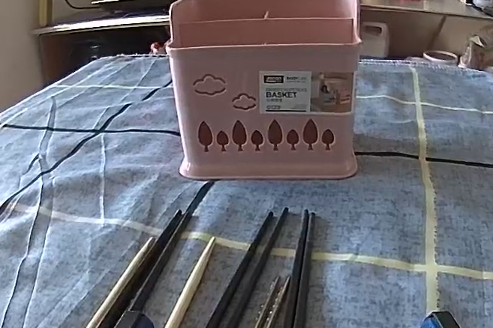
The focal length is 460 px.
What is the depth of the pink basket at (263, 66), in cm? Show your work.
Physical span ≈ 13.5 cm
Opposite edges: (173, 84), (353, 84)
Span in the image = 353 - 173 = 180 px
Distance = focal length × physical span / span in the image = 460 × 13.5 / 180 = 34.5 cm
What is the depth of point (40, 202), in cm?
33.5
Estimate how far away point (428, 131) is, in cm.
43.3
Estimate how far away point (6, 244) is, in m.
0.290
